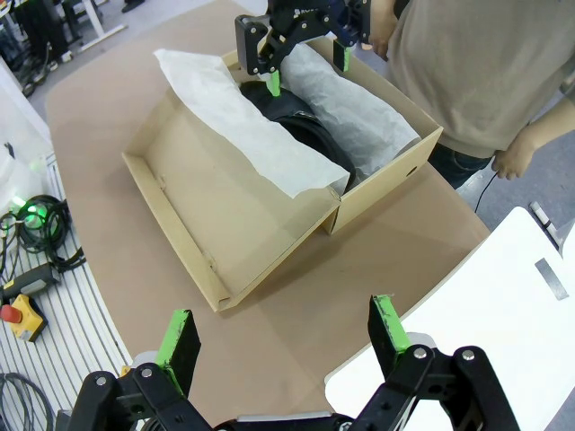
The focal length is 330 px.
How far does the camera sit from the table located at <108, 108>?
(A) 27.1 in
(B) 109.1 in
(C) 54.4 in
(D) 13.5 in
A
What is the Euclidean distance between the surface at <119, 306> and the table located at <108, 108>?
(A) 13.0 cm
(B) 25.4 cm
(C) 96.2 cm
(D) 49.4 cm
D
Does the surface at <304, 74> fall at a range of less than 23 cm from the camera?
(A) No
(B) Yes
A
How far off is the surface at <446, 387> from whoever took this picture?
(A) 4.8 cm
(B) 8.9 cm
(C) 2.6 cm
B
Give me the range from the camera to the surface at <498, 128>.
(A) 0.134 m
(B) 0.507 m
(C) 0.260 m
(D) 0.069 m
B
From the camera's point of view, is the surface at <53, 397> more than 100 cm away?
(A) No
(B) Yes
A
